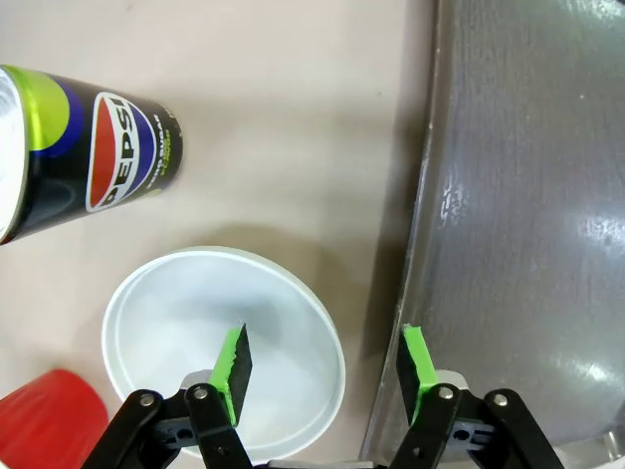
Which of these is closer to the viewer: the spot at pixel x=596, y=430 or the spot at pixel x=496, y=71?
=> spot at pixel x=496, y=71
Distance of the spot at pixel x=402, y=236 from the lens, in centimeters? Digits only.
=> 18.1
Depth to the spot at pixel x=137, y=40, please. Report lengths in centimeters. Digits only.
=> 16.0
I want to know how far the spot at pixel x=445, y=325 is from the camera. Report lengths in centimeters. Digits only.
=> 18.7
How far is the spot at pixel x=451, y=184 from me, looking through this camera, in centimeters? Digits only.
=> 17.1
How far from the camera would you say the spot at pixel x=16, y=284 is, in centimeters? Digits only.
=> 19.1
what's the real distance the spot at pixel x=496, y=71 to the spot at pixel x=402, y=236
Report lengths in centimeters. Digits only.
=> 10.2
